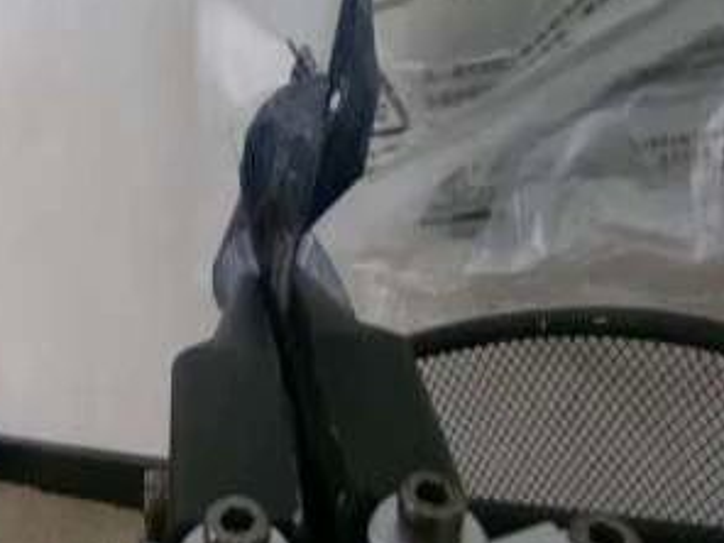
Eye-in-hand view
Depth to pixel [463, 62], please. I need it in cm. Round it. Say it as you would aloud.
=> forty-six centimetres
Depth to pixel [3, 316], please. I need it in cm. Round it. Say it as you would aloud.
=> seventy-nine centimetres
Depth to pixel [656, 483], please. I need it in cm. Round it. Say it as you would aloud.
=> fifty-five centimetres
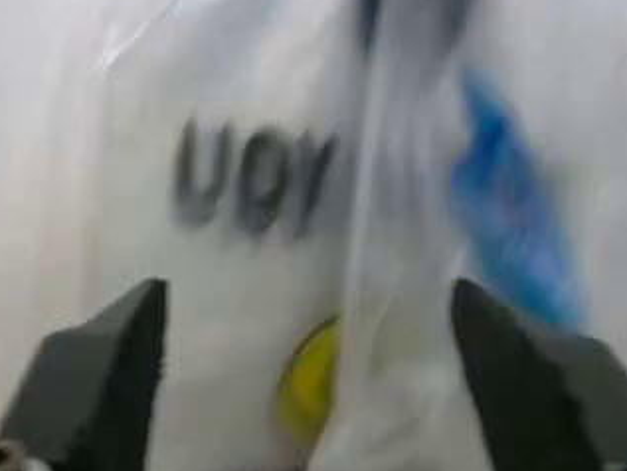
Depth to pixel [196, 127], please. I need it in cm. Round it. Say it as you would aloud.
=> thirty centimetres
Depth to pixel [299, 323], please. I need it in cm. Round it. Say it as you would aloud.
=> thirty-four centimetres
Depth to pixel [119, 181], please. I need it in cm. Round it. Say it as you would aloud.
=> twenty-nine centimetres
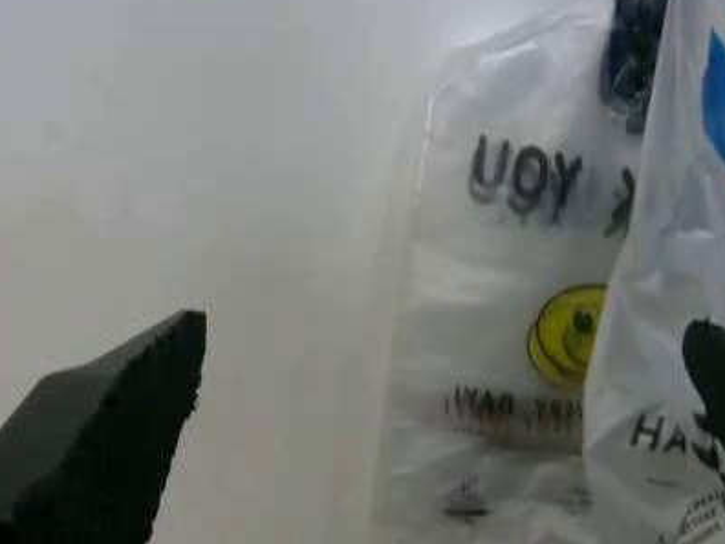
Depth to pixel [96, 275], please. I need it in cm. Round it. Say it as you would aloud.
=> fifty-one centimetres
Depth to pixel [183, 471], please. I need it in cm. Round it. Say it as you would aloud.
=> fifty-five centimetres
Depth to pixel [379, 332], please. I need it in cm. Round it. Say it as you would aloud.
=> fifty-two centimetres
